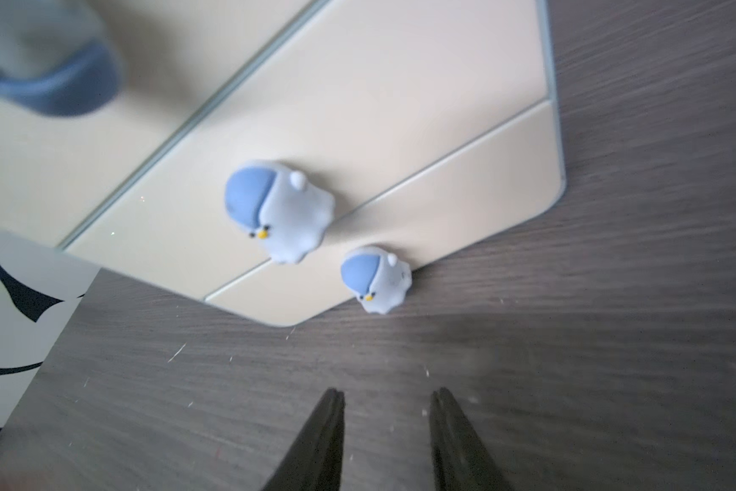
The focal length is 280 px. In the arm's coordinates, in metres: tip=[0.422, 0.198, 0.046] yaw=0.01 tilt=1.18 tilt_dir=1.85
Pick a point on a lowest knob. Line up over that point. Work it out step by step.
Lowest knob: pixel (376, 277)
Spot straight below the gripper: (435, 413)
Error right in the picture: about -0.004 m
Error up in the picture: about 0.042 m
Picture right, in the arm's axes = (cos(yaw), sin(yaw)) = (cos(0.01), sin(0.01)) = (1.000, 0.010)
Picture up, in the arm's axes = (-sin(yaw), cos(yaw)) = (-0.010, 1.000)
Move = error right * picture right + error up * picture up = -0.004 * (1.000, 0.010) + 0.042 * (-0.010, 1.000) = (-0.004, 0.042) m
Goal = tip + move = (0.422, 0.198) + (-0.004, 0.042) = (0.418, 0.240) m
Distance to move = sqrt((-0.004)^2 + 0.042^2) = 0.042 m
Already lined up (within 0.02 m)? 0.042 >= 0.02, so no
